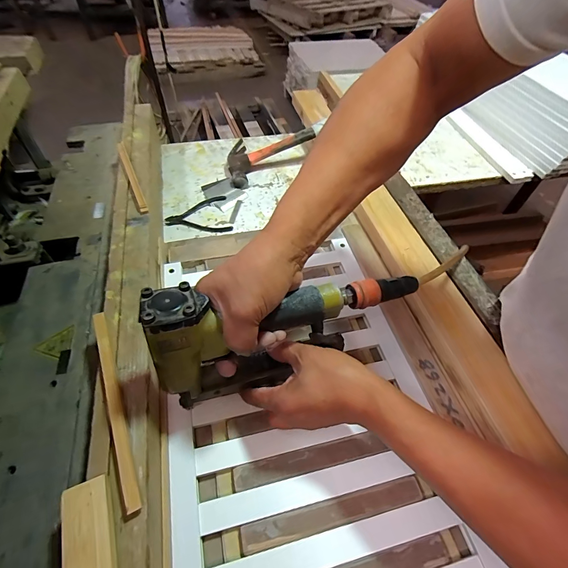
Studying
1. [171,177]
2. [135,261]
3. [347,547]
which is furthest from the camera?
[171,177]

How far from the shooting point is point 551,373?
27.5cm

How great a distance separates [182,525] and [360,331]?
274 mm

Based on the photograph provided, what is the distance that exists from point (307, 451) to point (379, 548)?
96 mm

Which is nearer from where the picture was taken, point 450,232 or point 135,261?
point 135,261

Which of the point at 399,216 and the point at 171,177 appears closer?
the point at 399,216

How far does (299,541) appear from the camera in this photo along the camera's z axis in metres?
0.284

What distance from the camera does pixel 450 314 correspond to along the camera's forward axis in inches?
15.74

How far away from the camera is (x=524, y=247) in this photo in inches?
53.69

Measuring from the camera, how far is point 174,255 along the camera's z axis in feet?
1.573

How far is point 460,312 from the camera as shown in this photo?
1.315 ft

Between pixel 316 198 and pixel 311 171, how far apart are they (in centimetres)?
2.8

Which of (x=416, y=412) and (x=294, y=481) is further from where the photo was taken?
(x=294, y=481)

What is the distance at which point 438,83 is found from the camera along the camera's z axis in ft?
0.908

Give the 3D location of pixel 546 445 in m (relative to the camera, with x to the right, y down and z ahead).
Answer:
(0.243, 0.150, 0.301)

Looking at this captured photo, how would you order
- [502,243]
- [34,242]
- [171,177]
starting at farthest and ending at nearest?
[502,243] > [171,177] > [34,242]

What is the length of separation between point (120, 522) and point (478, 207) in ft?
5.711

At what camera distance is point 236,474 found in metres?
0.315

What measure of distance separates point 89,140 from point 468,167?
31.00 inches

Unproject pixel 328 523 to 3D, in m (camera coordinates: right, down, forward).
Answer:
(0.040, 0.215, 0.293)

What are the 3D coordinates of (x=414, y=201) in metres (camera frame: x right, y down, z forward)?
(0.213, -0.136, 0.535)

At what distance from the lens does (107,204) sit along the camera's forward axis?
51.4 centimetres

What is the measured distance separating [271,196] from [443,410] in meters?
0.454
